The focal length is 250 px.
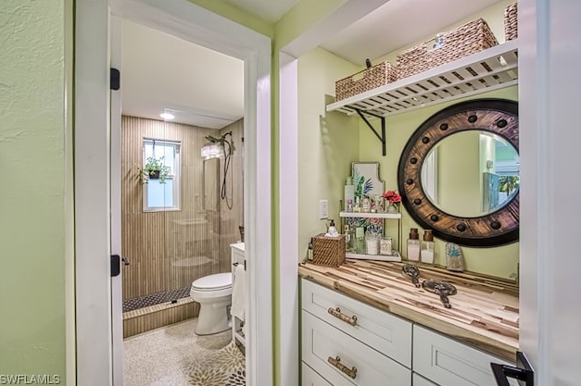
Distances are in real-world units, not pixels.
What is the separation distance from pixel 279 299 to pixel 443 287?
79 centimetres

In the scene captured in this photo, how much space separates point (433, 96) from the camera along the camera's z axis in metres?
1.36

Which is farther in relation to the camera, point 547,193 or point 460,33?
point 460,33

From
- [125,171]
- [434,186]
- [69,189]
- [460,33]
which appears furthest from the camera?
[125,171]

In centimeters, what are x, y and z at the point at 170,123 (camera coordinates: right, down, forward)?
(-148, -86, 317)

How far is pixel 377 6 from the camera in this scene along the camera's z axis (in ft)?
3.28

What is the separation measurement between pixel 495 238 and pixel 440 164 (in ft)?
1.51

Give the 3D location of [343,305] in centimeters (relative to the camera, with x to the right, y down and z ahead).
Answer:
(25, 53, 118)

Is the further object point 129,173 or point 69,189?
point 129,173

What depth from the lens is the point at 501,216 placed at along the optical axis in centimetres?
122

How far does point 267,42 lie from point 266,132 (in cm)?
47

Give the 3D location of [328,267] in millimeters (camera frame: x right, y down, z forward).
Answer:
(213, 415, 1418)

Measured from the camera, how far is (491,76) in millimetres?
1117

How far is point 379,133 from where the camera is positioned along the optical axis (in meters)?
1.70

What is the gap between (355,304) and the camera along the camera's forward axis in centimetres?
113

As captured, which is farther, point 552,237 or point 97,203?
point 97,203

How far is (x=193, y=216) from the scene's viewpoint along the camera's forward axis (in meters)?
3.29

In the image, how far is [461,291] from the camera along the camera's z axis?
1082 mm

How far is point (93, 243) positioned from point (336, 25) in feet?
4.24

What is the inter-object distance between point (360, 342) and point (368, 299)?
0.21 meters

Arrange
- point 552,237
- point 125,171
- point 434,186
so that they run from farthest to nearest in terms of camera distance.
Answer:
point 125,171 > point 434,186 > point 552,237

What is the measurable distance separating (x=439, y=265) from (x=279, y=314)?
3.06 feet

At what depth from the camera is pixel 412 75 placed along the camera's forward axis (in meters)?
1.22
